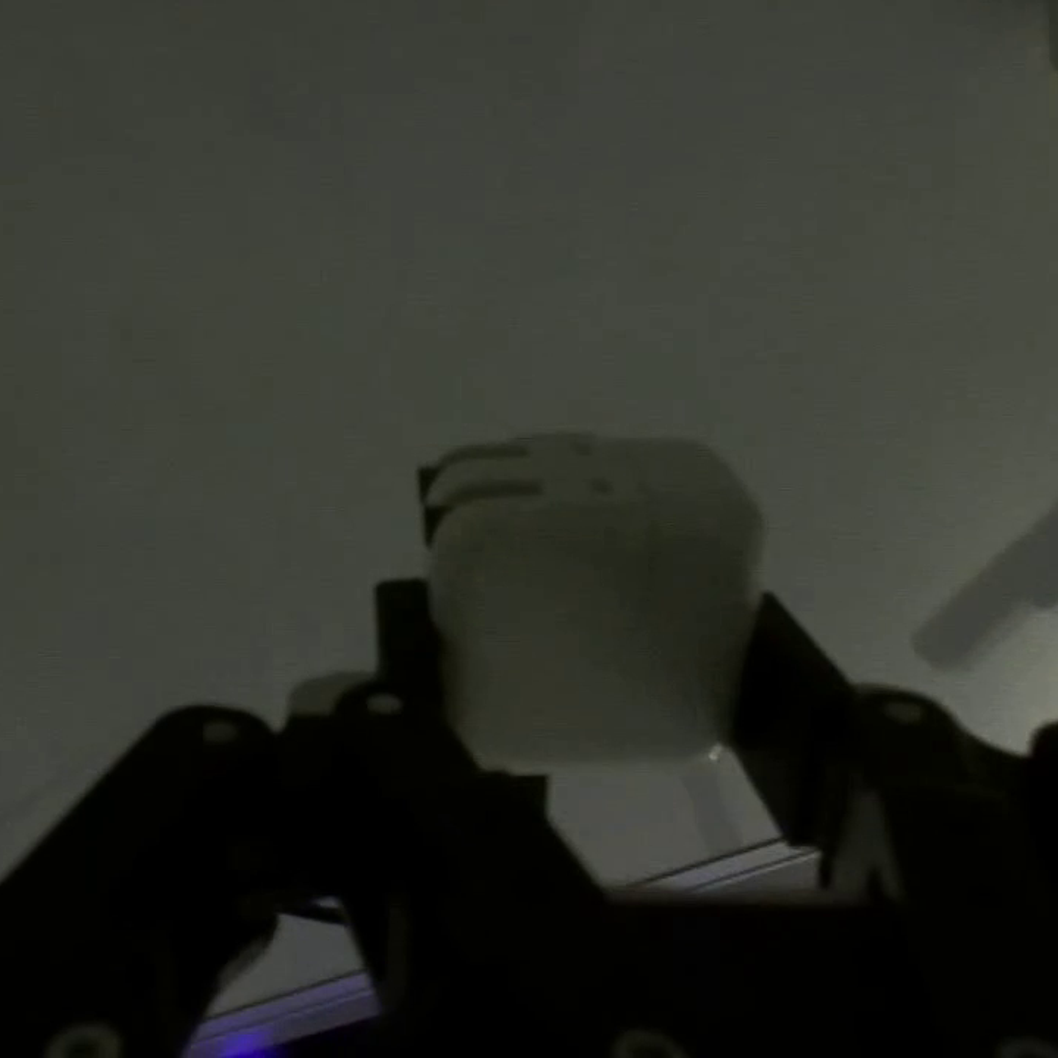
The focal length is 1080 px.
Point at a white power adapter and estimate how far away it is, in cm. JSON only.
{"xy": [597, 545], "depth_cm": 14.0}
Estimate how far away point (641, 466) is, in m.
0.151
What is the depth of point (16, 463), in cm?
25.7
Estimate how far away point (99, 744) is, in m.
0.317
